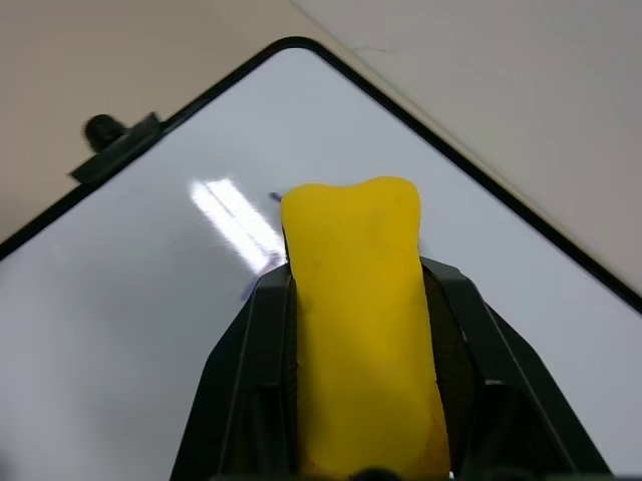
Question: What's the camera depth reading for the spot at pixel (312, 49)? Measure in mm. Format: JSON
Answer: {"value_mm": 143}

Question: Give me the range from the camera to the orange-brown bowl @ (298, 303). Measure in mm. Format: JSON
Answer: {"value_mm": null}

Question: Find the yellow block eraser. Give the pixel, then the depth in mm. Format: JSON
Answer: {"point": [361, 320], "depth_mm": 83}

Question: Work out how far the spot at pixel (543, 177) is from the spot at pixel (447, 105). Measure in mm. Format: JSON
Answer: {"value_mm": 42}

